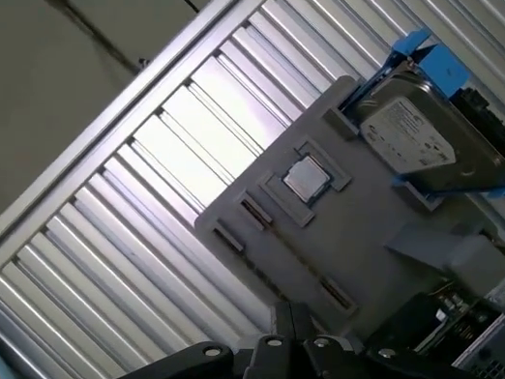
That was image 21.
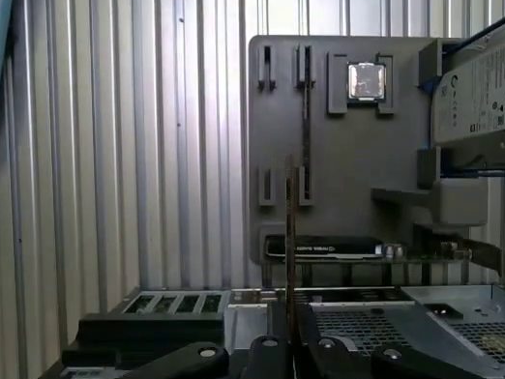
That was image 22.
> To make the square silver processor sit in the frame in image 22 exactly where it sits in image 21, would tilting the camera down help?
no
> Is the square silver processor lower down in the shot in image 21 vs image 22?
yes
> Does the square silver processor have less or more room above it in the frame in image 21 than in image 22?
more
